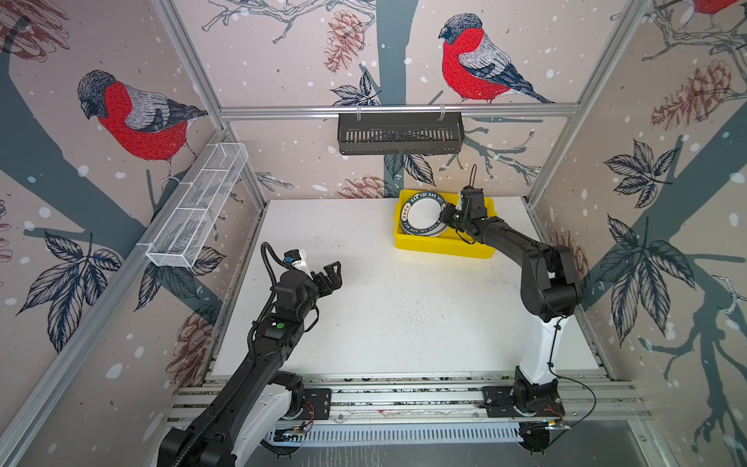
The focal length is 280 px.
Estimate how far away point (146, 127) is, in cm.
70.4
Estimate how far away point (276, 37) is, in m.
0.828
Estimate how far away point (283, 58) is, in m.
0.832
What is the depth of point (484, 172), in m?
1.197
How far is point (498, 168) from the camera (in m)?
1.182
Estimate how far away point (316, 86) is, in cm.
93.1
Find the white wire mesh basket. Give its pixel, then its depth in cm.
(183, 234), 73.3 cm
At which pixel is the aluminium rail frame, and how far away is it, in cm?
(423, 399), 76.1 cm
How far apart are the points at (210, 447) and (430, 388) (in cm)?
55.3
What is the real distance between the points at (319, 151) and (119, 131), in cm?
59.7
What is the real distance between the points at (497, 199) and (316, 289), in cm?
90.1
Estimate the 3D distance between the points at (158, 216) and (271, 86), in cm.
52.1
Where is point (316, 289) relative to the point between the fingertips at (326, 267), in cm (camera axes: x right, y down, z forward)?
-0.2, 3.7, -11.2
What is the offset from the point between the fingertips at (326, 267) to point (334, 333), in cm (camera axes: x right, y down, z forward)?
1.7, 21.1, 5.0
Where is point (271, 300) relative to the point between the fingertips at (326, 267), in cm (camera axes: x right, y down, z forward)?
-7.8, 3.9, -21.2
